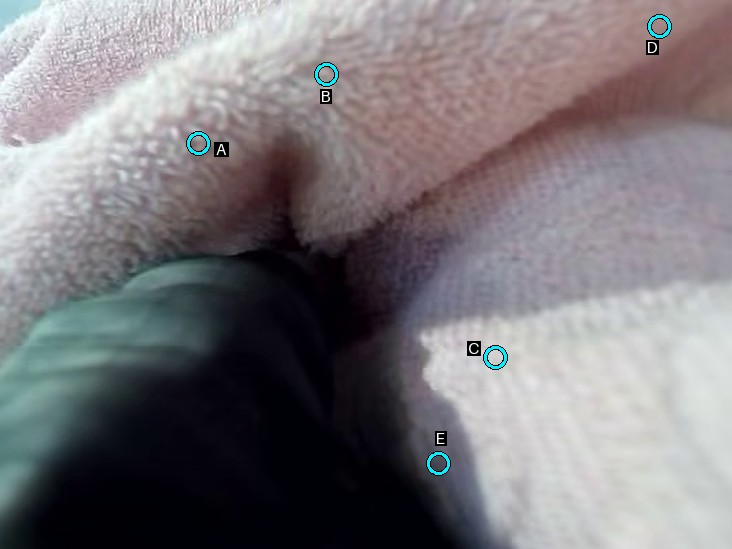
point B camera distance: 81 mm
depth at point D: 86 mm
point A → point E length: 71 mm
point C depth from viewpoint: 73 mm
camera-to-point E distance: 72 mm
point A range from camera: 75 mm
